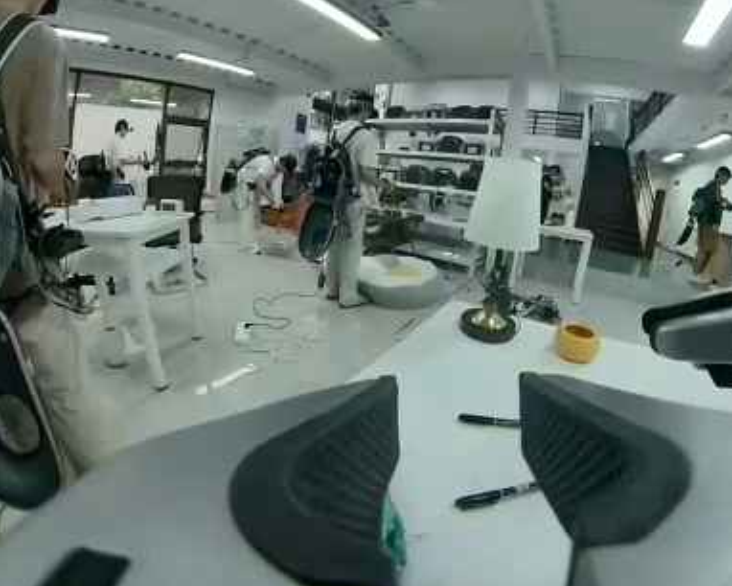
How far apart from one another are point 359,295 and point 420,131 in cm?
255.4

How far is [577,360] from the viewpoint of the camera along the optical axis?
475mm

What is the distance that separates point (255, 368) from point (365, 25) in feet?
9.694

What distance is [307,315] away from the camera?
2307mm

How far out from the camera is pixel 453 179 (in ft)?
10.436

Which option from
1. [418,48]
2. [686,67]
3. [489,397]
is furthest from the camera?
[418,48]

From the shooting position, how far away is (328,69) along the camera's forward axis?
4.142m

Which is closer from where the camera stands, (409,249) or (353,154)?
(353,154)

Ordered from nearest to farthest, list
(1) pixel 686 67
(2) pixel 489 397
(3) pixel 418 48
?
1. (2) pixel 489 397
2. (1) pixel 686 67
3. (3) pixel 418 48

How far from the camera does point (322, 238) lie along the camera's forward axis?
88.10 inches

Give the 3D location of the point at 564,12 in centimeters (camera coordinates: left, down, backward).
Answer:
(-159.0, -249.2, -139.9)

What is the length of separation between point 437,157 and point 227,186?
269.2 centimetres

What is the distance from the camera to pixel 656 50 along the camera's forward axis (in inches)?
50.02

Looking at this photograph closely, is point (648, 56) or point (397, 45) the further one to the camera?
point (397, 45)

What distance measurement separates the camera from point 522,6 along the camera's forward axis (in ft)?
5.067

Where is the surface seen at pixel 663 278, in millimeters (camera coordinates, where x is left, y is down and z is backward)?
(-4190, -13, -2758)

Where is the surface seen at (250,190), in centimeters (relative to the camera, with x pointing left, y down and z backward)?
(147.4, -120.0, -349.6)

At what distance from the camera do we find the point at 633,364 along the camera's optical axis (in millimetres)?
438

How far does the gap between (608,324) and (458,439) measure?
2673 millimetres

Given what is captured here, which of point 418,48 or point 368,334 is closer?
point 368,334

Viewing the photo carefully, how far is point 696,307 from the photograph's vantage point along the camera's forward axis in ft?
0.441

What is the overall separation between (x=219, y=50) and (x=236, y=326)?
395.3 centimetres

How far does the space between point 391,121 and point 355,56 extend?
1.358 meters
